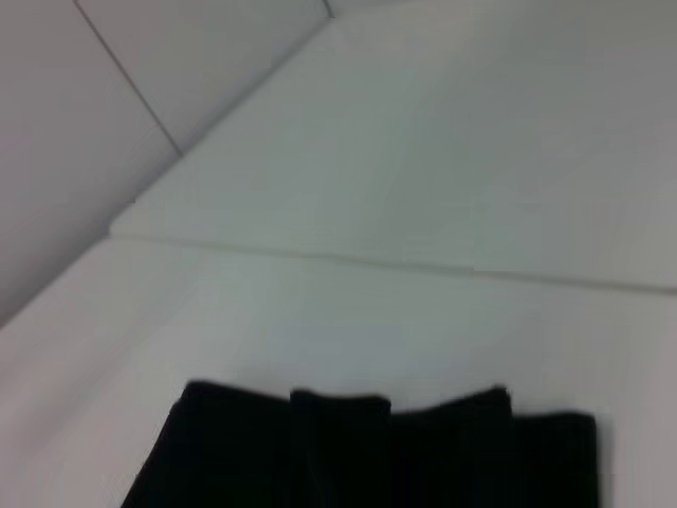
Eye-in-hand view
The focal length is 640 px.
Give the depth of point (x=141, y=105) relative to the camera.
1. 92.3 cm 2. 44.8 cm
1

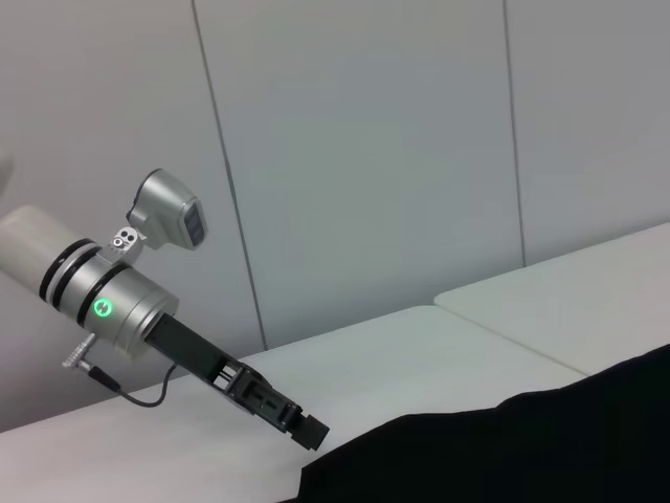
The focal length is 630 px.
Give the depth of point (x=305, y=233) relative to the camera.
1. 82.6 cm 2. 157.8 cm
1

